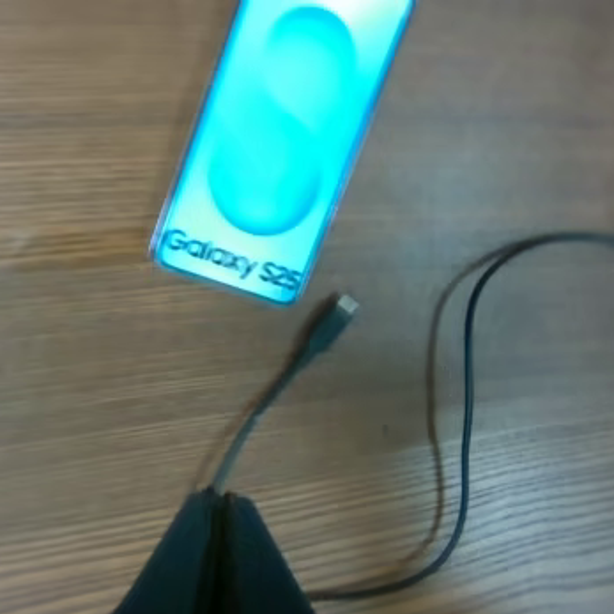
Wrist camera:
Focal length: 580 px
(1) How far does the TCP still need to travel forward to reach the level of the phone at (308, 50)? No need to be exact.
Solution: 18 centimeters
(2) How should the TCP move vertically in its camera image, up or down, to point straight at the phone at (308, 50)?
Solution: up
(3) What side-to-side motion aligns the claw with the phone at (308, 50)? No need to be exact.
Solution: right by 3 centimeters
